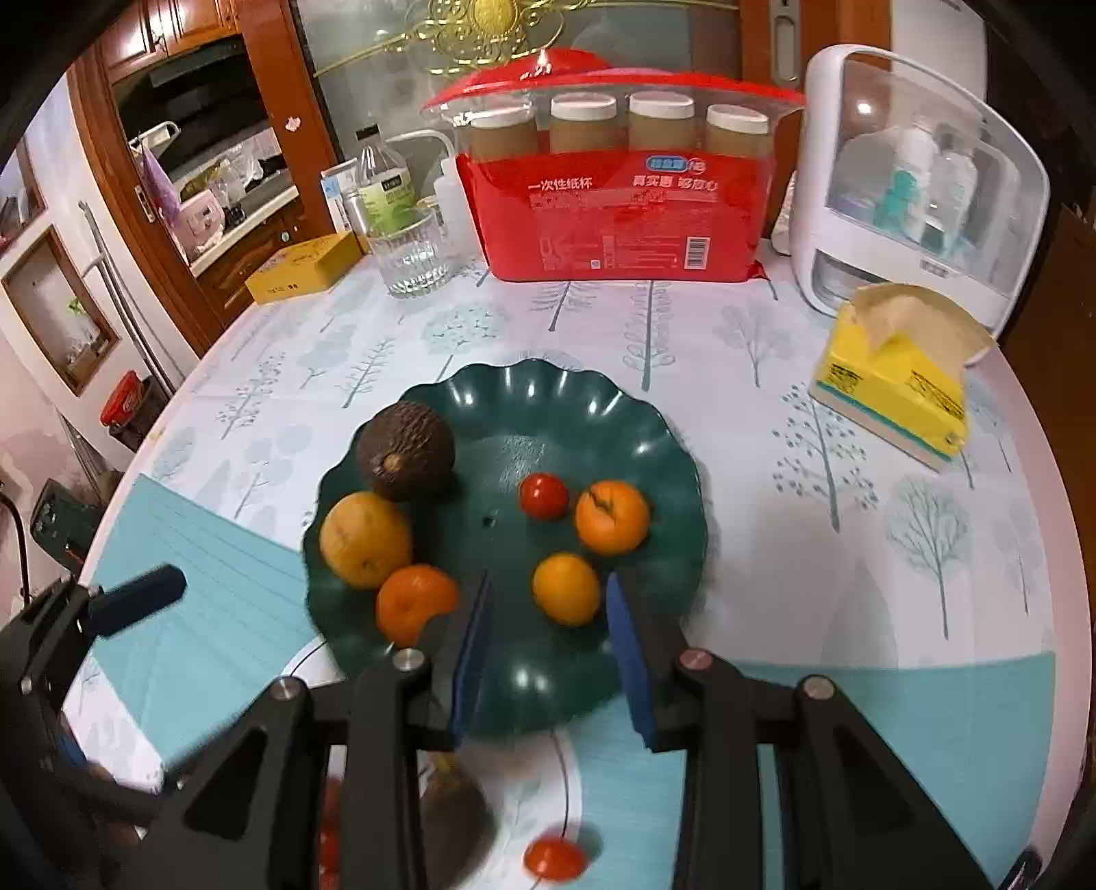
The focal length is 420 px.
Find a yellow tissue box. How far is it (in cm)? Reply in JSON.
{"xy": [306, 267], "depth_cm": 45.4}
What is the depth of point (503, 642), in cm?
20.8
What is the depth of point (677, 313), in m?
0.351
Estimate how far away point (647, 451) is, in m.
0.249
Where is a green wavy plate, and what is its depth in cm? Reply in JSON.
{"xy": [531, 415], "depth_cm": 28.5}
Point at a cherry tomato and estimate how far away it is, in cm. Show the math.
Pixel: (542, 492)
Opposite edges: (519, 496), (568, 496)
Size in pixels = 568 - 519 = 49 px
True size ≈ 2.7 cm
Depth = focal length × true size / size in pixels = 420 × 2.7 / 49 = 23.1 cm
